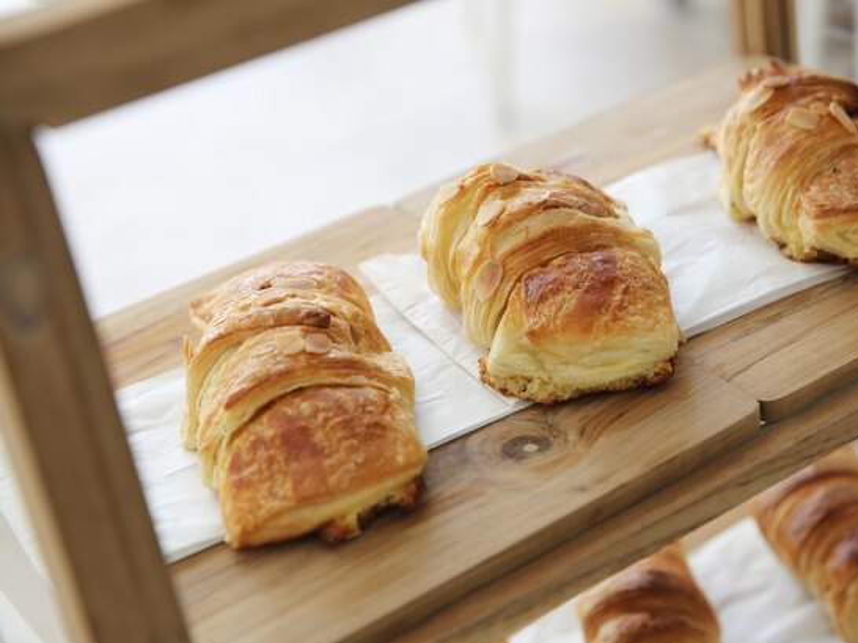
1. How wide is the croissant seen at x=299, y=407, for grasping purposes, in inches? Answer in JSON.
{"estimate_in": 3.8}
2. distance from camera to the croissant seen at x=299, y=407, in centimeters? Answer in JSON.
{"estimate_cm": 70.7}
